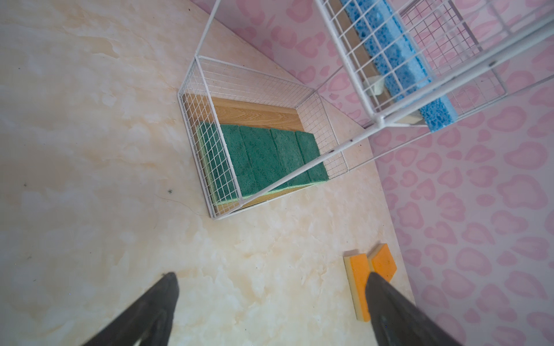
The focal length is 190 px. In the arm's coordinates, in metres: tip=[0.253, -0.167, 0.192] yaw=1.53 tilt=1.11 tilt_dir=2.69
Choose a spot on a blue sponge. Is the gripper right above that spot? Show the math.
Blue sponge: at (439, 113)
Spot straight below the gripper: (164, 286)
Error right in the picture ~ 0.119 m
Error up in the picture ~ 0.117 m
Picture right, in the arm's axes = (cos(yaw), sin(yaw)) = (cos(1.53), sin(1.53)) = (0.041, 0.999)
Picture up, in the arm's axes = (-sin(yaw), cos(yaw)) = (-0.999, 0.041)
Move = error right * picture right + error up * picture up = 0.119 * (0.041, 0.999) + 0.117 * (-0.999, 0.041) = (-0.112, 0.124) m
Target = tip + move = (0.253, -0.167) + (-0.112, 0.124) = (0.141, -0.043) m
Distance to move = sqrt((-0.112)**2 + 0.124**2) = 0.167 m
Lined up (within 0.02 m)? 0.167 >= 0.02, so no
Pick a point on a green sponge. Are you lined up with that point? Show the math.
Green sponge: at (306, 139)
Spot straight below the gripper: (164, 286)
Error right in the picture ~ 0.229 m
Error up in the picture ~ 0.276 m
Picture right, in the arm's axes = (cos(yaw), sin(yaw)) = (cos(1.53), sin(1.53)) = (0.041, 0.999)
Picture up, in the arm's axes = (-sin(yaw), cos(yaw)) = (-0.999, 0.041)
Move = error right * picture right + error up * picture up = 0.229 * (0.041, 0.999) + 0.276 * (-0.999, 0.041) = (-0.266, 0.240) m
Target = tip + move = (0.253, -0.167) + (-0.266, 0.240) = (-0.013, 0.073) m
Distance to move = sqrt((-0.266)**2 + 0.240**2) = 0.358 m
Lined up (within 0.02 m)? 0.358 >= 0.02, so no
